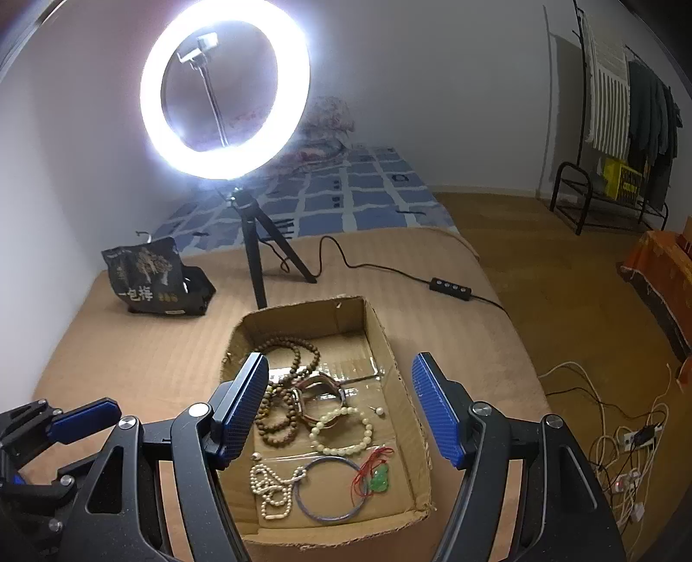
Could you estimate how far the shallow cardboard box at <378, 348> is from the camera in m?
0.296 m

Figure out whether pixel <536, 189> or the black snack bag at <152, 277> is nearer the camera.
the black snack bag at <152, 277>

what is distance of the black tripod at <254, 255> to the camera
Answer in m.
0.372 m

I need to know which of the watch at <320, 387> and pixel <491, 249> is farther from the camera.
pixel <491, 249>

Pixel <218, 249> vs pixel <530, 318>, which is nearer the lens?
pixel <218, 249>

Could you estimate how far pixel <127, 376> is from the camera in m?
0.318 m

Distance of pixel <413, 237> from the lens in m?
0.542 m

From the viewpoint of this shot, is pixel <168, 240> under 0.2 m away?
nope

